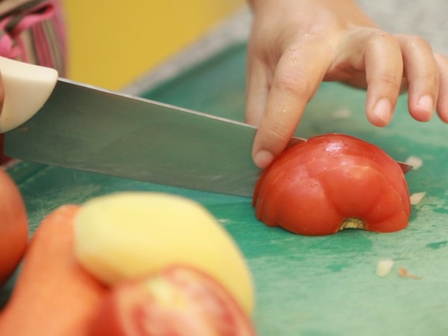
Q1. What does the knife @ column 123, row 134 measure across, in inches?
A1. It measures about 1.5 in.

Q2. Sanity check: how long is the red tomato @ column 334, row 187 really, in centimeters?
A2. around 7.1 cm

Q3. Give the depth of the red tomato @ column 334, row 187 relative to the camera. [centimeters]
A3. It's about 55.6 cm away.

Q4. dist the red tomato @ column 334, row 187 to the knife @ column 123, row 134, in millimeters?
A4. It comes to 112 mm.

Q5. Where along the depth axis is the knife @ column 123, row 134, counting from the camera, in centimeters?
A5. The knife @ column 123, row 134 sits about 59.1 cm away.

